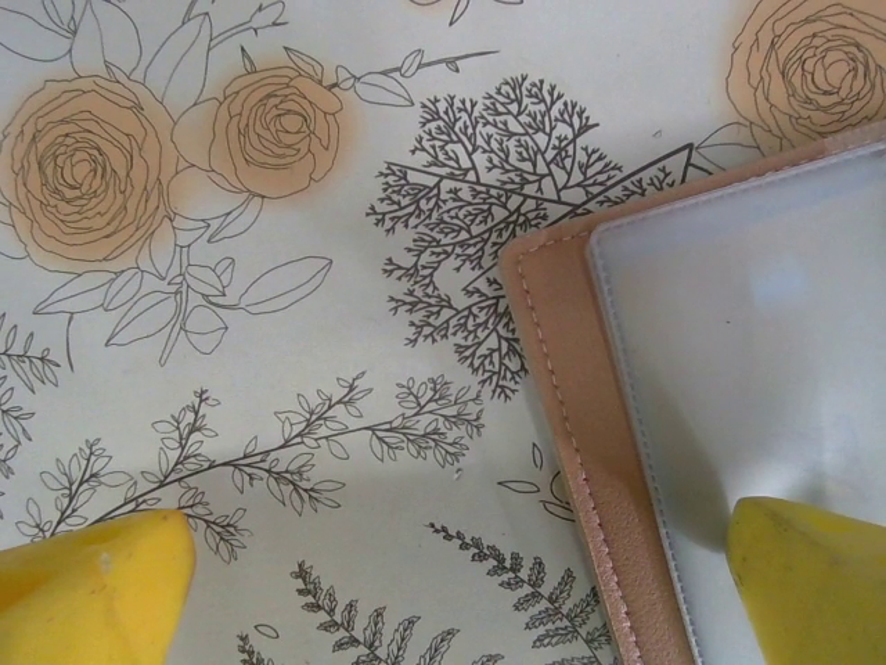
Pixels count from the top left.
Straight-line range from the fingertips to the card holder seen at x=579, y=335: 4 centimeters.
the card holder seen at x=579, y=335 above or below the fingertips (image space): Above.
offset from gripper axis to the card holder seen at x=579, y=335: Right 2 centimeters, up 3 centimeters.
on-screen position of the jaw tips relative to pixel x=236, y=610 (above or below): Above.
